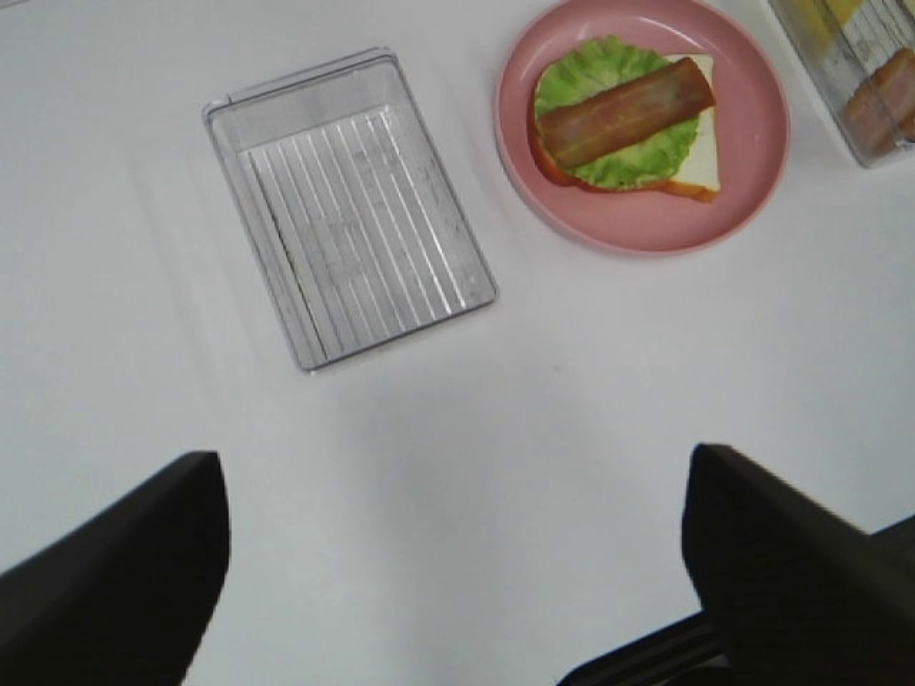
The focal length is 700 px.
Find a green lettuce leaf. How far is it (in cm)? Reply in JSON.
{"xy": [598, 65], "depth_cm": 50.9}
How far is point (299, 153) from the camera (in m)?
0.509
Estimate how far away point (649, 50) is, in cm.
51.3
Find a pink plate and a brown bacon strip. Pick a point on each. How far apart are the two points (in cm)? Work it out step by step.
Pink plate: at (644, 222), depth ~ 50.5 cm
Brown bacon strip: at (582, 132), depth ~ 49.1 cm
Offset in the image plane ~ 7.7 cm
Depth offset = 50.5 - 49.1 = 1.4 cm
Straight-line distance = sqrt(offset in the image plane**2 + depth offset**2) = sqrt(7.7**2 + 1.4**2) = 7.8 cm
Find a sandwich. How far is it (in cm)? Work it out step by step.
Position in the image: (621, 115)
Edge pixels: (529, 106), (714, 124)
Span in pixels = sqrt((714 - 529)**2 + (124 - 106)**2) = 186 px
Real span ~ 13.3 cm
Distance = focal length * real span / span in pixels = 700 * 13.3 / 186 = 50.1 cm
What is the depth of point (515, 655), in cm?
43.3
